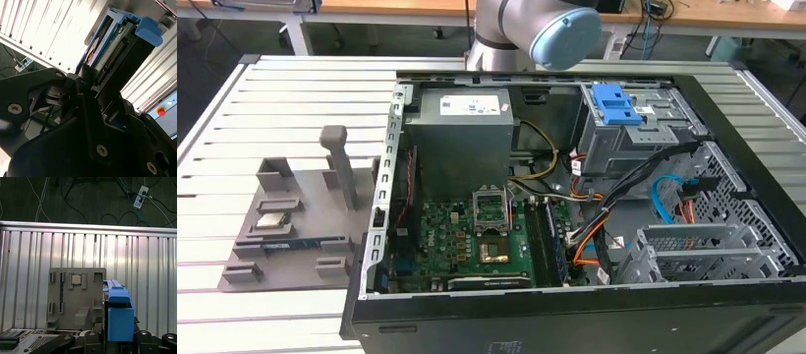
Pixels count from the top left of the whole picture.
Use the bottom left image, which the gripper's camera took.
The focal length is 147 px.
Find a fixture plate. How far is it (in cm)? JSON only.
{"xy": [77, 295], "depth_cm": 52.3}
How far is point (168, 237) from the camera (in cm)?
56.3
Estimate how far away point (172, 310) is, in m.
0.539
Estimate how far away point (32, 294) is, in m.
0.527
